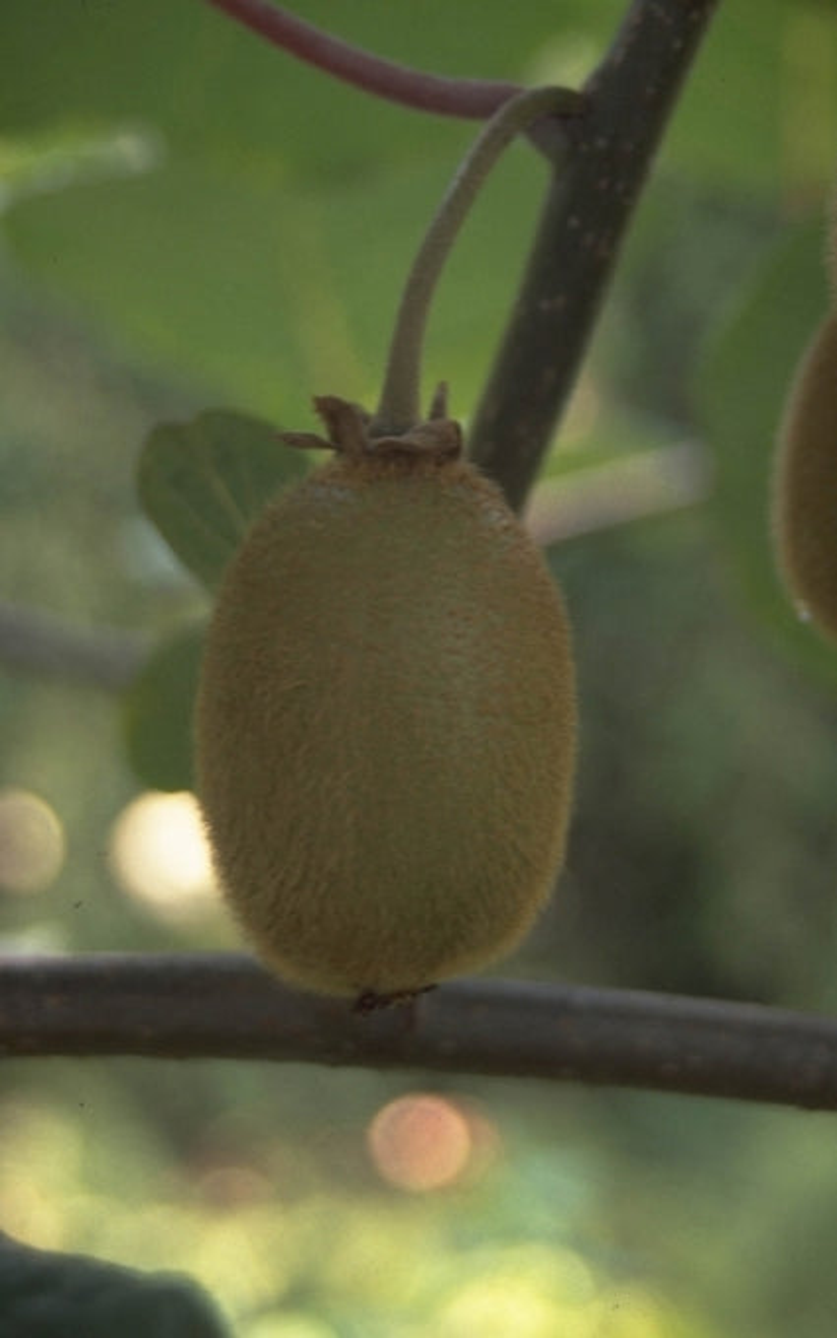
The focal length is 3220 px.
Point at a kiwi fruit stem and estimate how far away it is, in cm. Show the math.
Position in the image: (438, 253)
Edge pixels: (371, 434), (528, 91)
Span in the image = √((528 − 371)² + (434 − 91)²) = 377 px
Physical span ≈ 4.6 cm
Depth = focal length × physical span / span in the image = 3220 × 4.6 / 377 = 39.3 cm
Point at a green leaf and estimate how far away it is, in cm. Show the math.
Position in the image: (211, 483)
Edge pixels: (170, 544), (255, 418)
Span in the image = √((255 − 170)² + (544 − 418)²) = 152 px
Physical span ≈ 2.2 cm
Depth = focal length × physical span / span in the image = 3220 × 2.2 / 152 = 46.6 cm
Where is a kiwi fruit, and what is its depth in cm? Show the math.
Position in the image: (385, 718)
Edge pixels: (379, 996), (390, 440)
Span in the image = √((390 − 379)² + (996 − 440)²) = 556 px
Physical span ≈ 6.4 cm
Depth = focal length × physical span / span in the image = 3220 × 6.4 / 556 = 37.1 cm
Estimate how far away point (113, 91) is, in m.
0.62
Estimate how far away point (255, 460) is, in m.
0.47
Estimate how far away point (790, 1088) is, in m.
0.43
